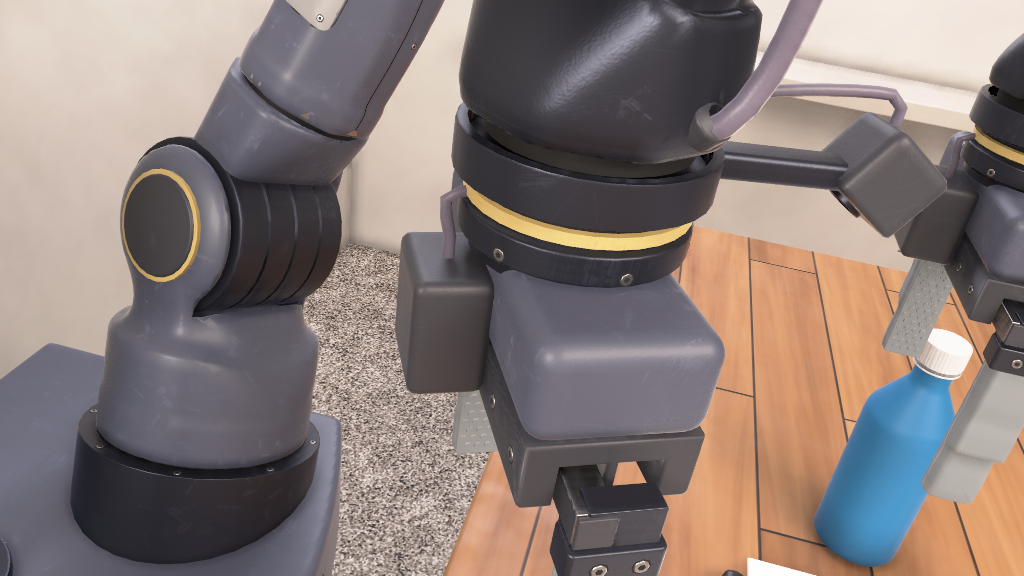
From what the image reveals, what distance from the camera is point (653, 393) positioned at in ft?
0.63

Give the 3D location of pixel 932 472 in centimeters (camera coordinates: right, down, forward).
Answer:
(18.7, 8.2, 36.9)

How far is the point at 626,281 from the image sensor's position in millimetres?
203

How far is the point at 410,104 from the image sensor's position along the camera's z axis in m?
2.21

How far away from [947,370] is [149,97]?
1259mm

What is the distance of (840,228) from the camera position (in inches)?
82.68

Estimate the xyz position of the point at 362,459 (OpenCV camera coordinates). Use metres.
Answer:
(-0.306, 0.351, 1.695)

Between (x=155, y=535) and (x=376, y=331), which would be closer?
(x=155, y=535)

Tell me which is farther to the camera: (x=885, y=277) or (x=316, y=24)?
(x=885, y=277)

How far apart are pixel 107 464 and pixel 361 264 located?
1867 millimetres

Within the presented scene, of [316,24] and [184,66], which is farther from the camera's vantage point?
[184,66]

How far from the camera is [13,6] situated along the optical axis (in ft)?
3.42

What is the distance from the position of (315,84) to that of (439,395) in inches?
58.24

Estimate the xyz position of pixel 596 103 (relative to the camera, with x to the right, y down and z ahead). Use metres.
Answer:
(0.018, -0.039, 0.176)

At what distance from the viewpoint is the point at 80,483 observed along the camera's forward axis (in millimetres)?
529

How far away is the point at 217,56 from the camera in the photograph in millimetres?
1529

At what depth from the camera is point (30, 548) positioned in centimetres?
51.2

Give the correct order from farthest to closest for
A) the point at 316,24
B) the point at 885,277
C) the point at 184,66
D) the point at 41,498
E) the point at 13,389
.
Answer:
the point at 184,66 → the point at 885,277 → the point at 13,389 → the point at 41,498 → the point at 316,24

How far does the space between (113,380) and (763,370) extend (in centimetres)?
56.5

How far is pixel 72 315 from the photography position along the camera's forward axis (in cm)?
129.4

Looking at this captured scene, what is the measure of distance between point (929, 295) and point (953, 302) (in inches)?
23.37

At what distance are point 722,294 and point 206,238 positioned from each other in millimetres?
595

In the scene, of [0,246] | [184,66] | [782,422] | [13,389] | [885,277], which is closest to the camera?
[13,389]
